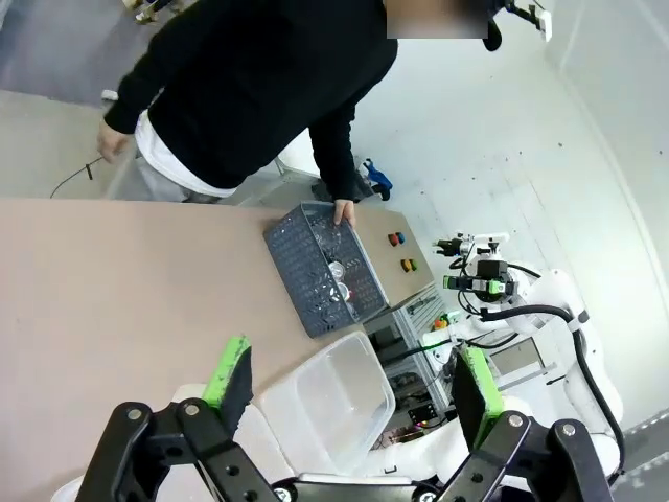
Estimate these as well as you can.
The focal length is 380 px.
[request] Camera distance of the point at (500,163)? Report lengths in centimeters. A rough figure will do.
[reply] 268 centimeters
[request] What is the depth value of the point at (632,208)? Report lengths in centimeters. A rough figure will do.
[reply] 210 centimeters
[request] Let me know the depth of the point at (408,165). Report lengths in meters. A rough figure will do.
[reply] 3.06 meters
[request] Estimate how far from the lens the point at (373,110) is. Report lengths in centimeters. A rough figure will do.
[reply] 287 centimeters
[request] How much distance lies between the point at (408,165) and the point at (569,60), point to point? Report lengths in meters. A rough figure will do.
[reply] 1.60 meters
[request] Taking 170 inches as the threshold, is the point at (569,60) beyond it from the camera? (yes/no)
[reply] no
